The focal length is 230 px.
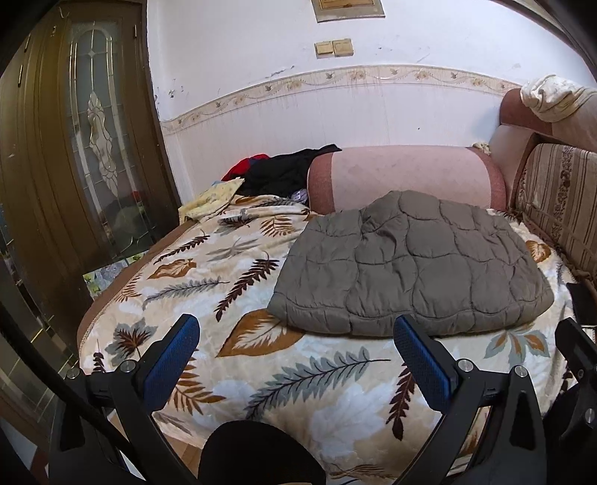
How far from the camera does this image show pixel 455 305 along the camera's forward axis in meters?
0.264

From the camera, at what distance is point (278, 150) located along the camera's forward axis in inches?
42.33

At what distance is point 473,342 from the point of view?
0.269 metres

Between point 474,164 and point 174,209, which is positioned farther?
point 174,209

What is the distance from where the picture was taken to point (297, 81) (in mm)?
869

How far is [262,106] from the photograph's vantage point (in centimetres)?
97.2

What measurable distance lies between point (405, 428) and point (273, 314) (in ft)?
0.864

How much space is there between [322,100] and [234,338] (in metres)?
1.017

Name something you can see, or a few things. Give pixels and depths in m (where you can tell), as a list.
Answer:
- leaf-print blanket [223,283]: 0.531 m
- dark wooden door [75,149]
- grey quilted garment [410,269]: 0.318 m
- pink bolster [403,175]: 0.721 m

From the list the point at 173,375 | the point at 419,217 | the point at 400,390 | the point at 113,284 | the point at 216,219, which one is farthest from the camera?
the point at 216,219

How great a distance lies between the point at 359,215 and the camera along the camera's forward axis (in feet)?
1.596

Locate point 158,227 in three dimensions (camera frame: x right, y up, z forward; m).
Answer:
(-0.802, 0.128, 1.156)

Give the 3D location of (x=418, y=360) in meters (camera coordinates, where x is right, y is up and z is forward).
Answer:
(0.052, -0.048, 0.080)

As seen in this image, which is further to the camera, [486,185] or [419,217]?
[486,185]

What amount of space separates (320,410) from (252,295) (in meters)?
0.275

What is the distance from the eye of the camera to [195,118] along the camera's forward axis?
1.071 metres

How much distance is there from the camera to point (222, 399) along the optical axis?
0.277 meters

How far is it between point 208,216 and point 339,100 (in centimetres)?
78.2
